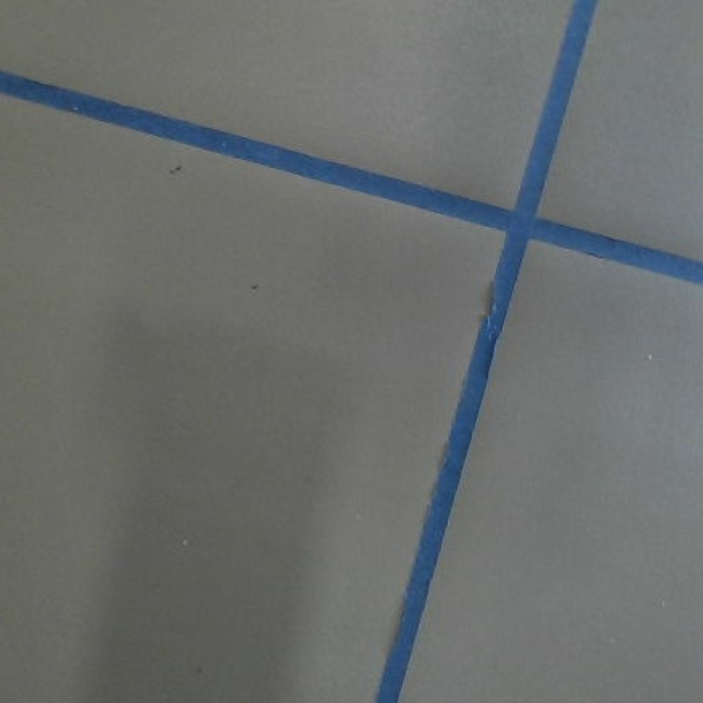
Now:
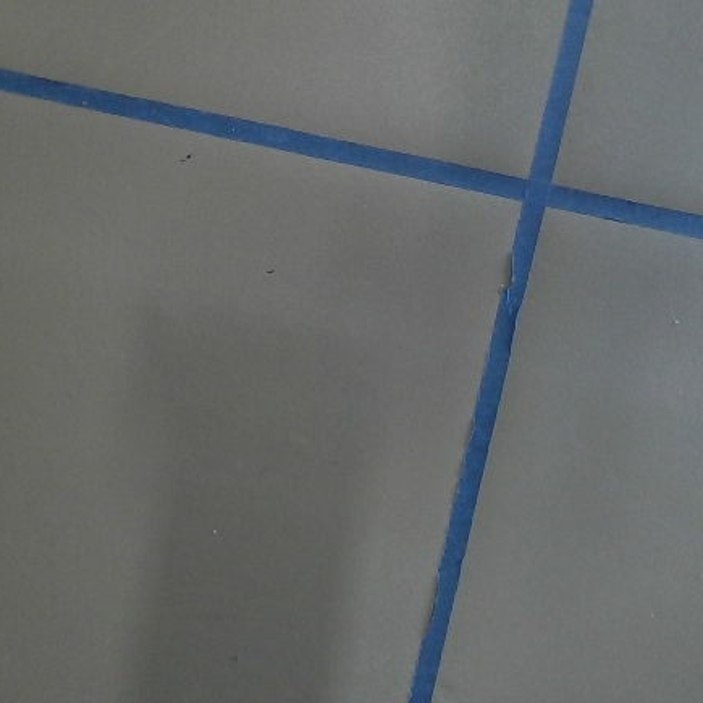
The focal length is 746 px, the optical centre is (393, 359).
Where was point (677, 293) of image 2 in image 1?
[650, 330]
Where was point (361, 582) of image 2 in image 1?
[330, 599]
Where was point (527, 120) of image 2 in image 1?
[516, 153]
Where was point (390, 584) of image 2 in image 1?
[358, 601]
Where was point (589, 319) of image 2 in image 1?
[564, 351]
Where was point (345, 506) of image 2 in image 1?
[317, 524]
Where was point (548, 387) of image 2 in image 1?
[522, 415]
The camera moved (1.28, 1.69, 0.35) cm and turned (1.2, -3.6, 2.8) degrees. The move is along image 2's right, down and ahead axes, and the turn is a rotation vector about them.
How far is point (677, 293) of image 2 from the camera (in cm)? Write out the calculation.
Match in image 1: (650, 330)
Lens distortion: small
Without the rotation = (650, 330) rotated by (-1.2, 3.6, -2.8) degrees = (702, 331)
Shift in y = 331 - 293 = 38 px
Pixels from centre = 331 - 359 = -28 px
Depth = (focal length * move down - pixels from centre * move ahead) / shift = (746 * 1.69 - (-28) * 0.35) / 38 = (1260.74 - (-9.8)) / 38 = 1270.54 / 38 = 33.4 cm
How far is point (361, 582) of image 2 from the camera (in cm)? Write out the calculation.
Match in image 1: (330, 599)
Lens distortion: small
Without the rotation = (330, 599) rotated by (-1.2, 3.6, -2.8) degrees = (389, 617)
Shift in y = 617 - 582 = 35 px
Pixels from centre = 617 - 359 = 258 px
Depth = (focal length * move down - pixels from centre * move ahead) / shift = (746 * 1.69 - 258 * 0.35) / 35 = (1260.74 - 90.3) / 35 = 1170.44 / 35 = 33.4 cm
